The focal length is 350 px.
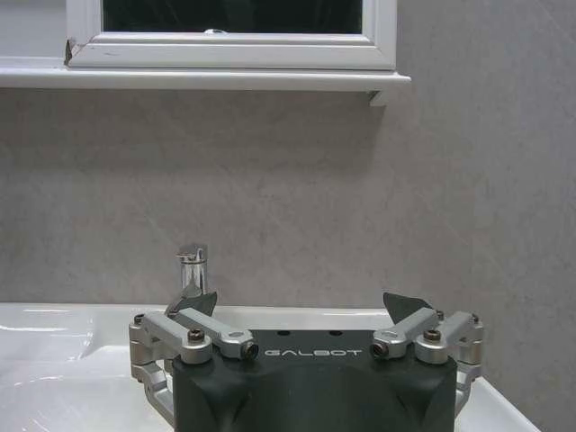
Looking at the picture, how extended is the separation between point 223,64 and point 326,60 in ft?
0.490

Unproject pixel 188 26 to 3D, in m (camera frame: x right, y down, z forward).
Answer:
(-0.149, -0.299, 0.542)

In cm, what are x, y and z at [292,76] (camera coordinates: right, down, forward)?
(1.3, -20.5, 50.6)

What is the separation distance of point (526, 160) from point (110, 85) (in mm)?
714

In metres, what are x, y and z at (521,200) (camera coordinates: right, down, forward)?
(0.431, -0.034, 0.633)

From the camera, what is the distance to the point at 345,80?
50.9 centimetres

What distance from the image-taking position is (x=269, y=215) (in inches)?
24.99

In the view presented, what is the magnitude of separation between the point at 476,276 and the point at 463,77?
360mm

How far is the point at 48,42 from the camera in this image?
2.017 ft

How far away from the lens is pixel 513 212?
634 mm

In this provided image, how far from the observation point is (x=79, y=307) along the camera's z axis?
0.632 meters

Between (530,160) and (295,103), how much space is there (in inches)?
17.16

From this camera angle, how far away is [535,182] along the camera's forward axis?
0.630m

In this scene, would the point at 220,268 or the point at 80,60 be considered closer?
the point at 80,60

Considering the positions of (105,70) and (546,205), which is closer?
(105,70)

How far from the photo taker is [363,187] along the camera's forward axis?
0.632 meters

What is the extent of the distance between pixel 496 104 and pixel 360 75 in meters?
0.291

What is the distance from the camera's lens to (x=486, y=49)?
61.7 centimetres

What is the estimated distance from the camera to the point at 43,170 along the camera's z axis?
0.632 metres

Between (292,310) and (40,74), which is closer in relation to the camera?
(40,74)

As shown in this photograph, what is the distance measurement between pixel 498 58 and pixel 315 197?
407 millimetres
